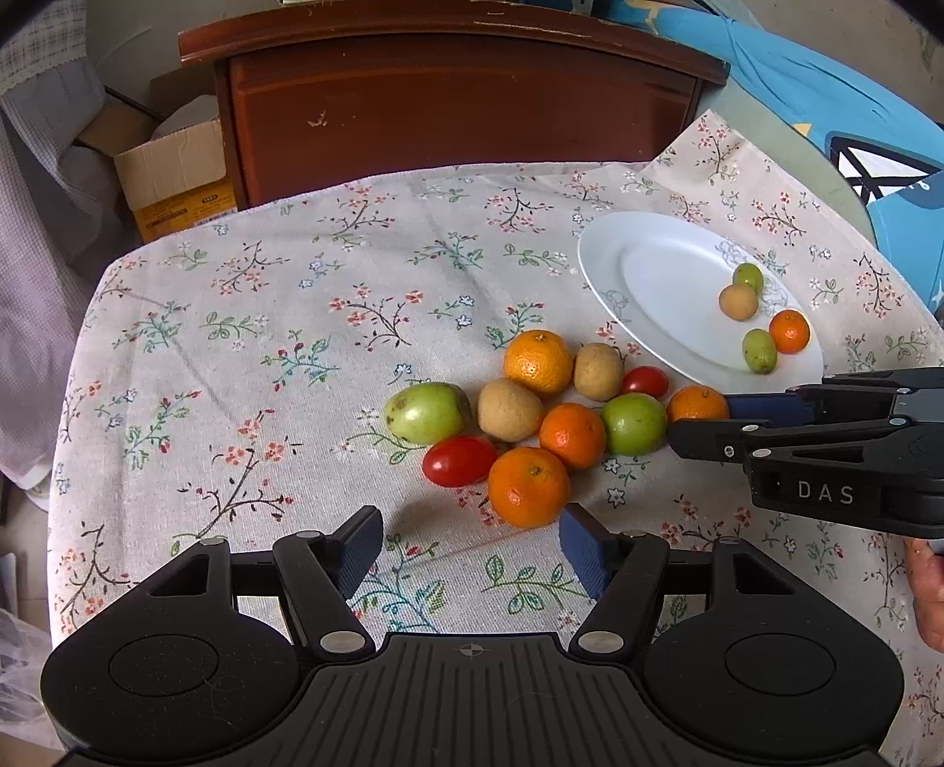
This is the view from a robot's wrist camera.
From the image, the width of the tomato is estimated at 21 millimeters.
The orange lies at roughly 193 millimeters from the camera.
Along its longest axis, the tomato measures 32 millimeters.
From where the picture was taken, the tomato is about 176 millimeters away.
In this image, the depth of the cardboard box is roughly 334 millimeters.
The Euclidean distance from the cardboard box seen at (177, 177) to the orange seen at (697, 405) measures 497 millimeters.
